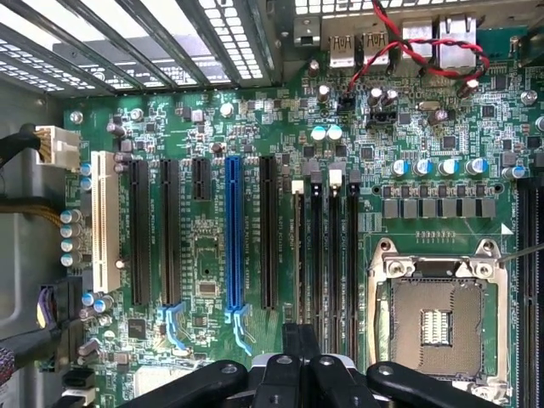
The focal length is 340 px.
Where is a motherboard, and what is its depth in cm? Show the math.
Pixel: (244, 212)
Opposite edges: (66, 218), (529, 217)
Size in the image = √((529 - 66)² + (218 - 217)²) = 463 px
Actual size ≈ 27.1 cm
Depth = focal length · actual size / size in the image = 340 · 27.1 / 463 = 19.9 cm
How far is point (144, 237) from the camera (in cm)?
20.8
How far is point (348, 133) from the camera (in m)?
0.197
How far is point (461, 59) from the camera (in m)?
0.160
